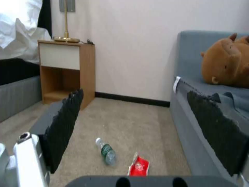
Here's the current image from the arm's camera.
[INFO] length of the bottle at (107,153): 0.15 meters
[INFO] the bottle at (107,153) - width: 0.07 meters
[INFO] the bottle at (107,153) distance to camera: 0.64 meters
